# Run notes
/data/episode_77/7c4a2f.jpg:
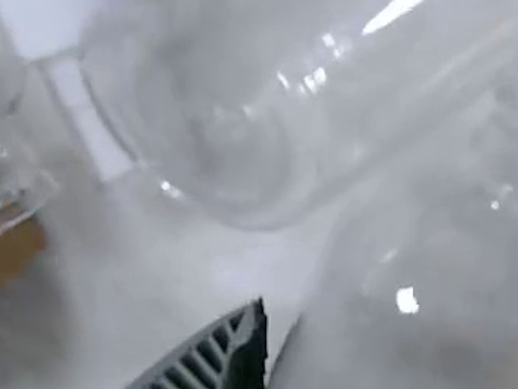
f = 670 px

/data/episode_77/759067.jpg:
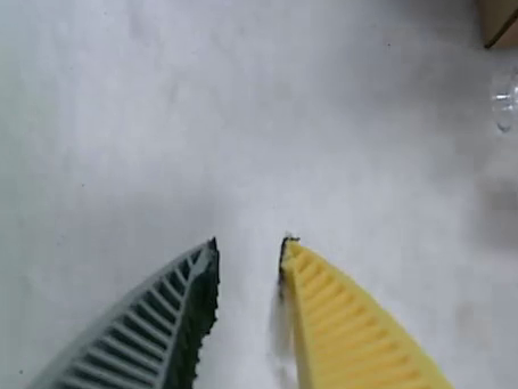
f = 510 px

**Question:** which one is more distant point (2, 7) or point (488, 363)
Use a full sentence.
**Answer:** Of point (2, 7) and point (488, 363), the one with the larger depth is point (2, 7).

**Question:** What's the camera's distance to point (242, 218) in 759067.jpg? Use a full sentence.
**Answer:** Point (242, 218) in 759067.jpg sits 162 millimeters from the camera.

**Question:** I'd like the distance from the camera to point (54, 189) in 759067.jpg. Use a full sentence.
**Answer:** The scene depth at point (54, 189) in 759067.jpg is 170 millimeters.

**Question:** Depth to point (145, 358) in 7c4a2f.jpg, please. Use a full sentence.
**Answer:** The photo places point (145, 358) in 7c4a2f.jpg at a depth of 177 millimeters.

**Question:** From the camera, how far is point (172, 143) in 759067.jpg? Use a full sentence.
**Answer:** Point (172, 143) in 759067.jpg sits 168 millimeters from the camera.

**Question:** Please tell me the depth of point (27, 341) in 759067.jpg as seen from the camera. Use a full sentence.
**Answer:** Along the camera's viewing axis, point (27, 341) in 759067.jpg is 164 millimeters out.

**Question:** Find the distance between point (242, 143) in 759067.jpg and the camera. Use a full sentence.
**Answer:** The camera is separated from point (242, 143) in 759067.jpg by 165 millimeters.

